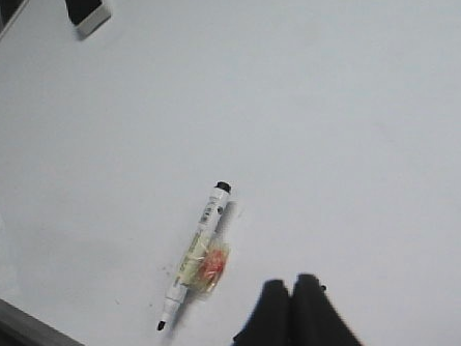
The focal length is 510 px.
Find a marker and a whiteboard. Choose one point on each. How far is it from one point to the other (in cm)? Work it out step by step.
Marker: pixel (195, 255), depth ≈ 41.3 cm
Whiteboard: pixel (390, 97), depth ≈ 42.5 cm
Gap in the image plane ≈ 20.7 cm
Depth gap = 42.5 - 41.3 = 1.2 cm
Distance = sqrt(gap in the image plane^2 + depth gap^2) = sqrt(20.7^2 + 1.2^2) = 20.7 cm
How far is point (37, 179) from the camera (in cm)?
62.2
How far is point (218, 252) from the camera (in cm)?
42.2
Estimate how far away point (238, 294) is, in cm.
40.3
